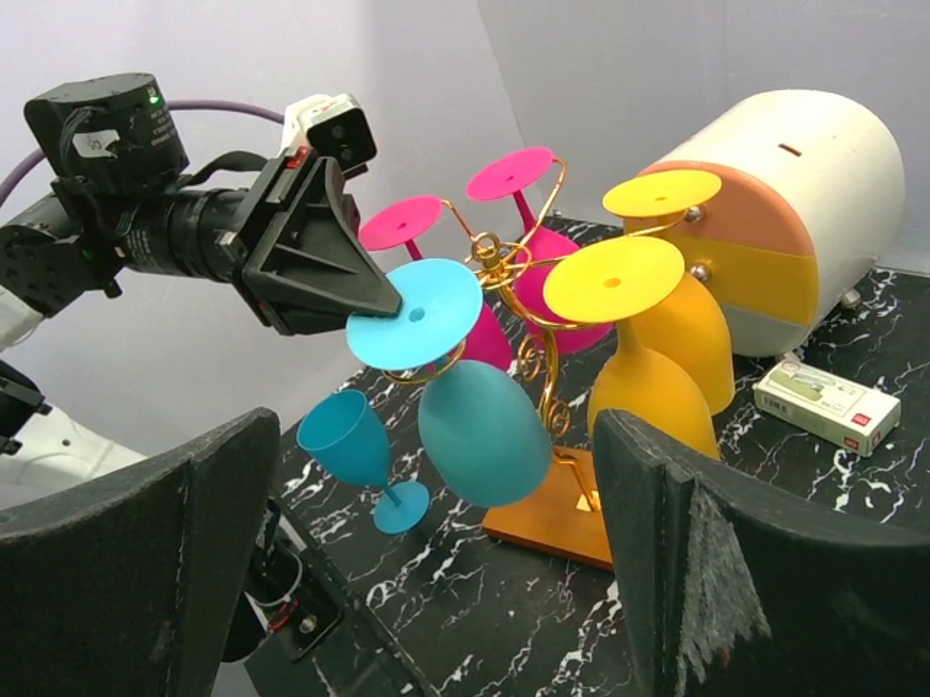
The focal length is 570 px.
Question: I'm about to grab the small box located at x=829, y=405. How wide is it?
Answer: 6.0 centimeters

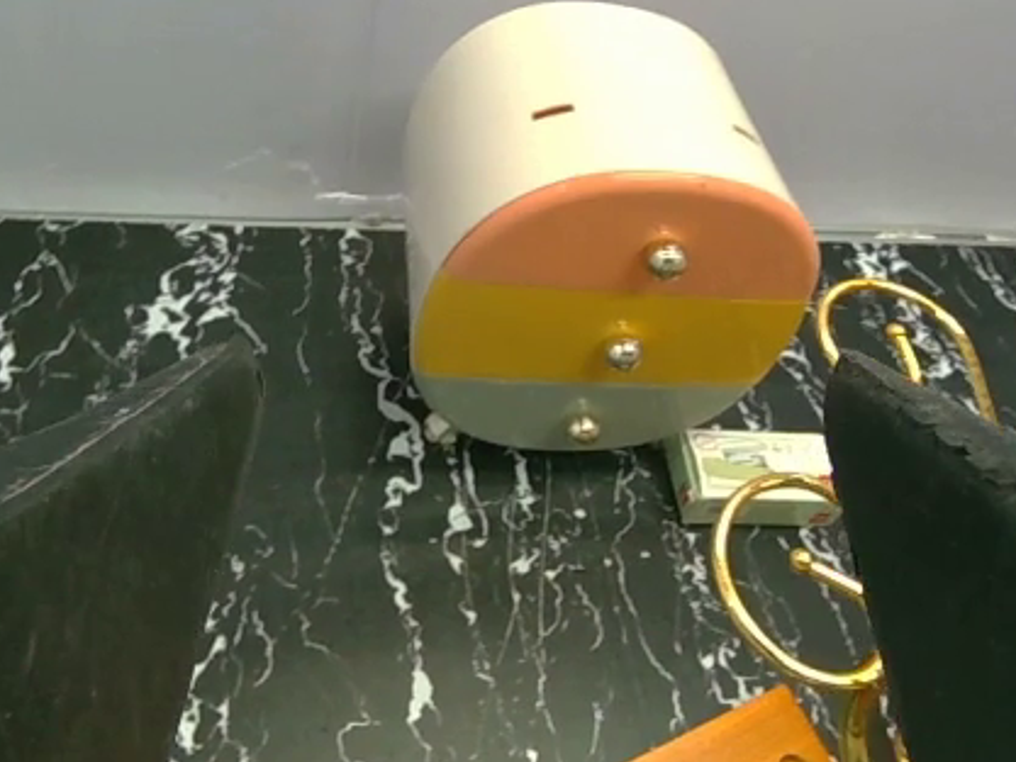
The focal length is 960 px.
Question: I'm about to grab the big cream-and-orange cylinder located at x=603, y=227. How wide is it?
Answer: 21.8 centimeters

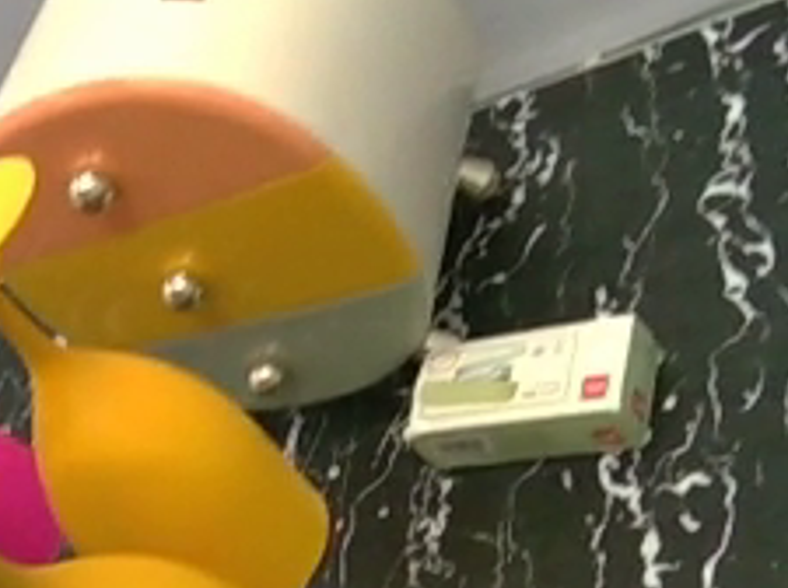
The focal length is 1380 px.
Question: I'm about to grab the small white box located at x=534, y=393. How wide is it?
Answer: 6.2 centimeters

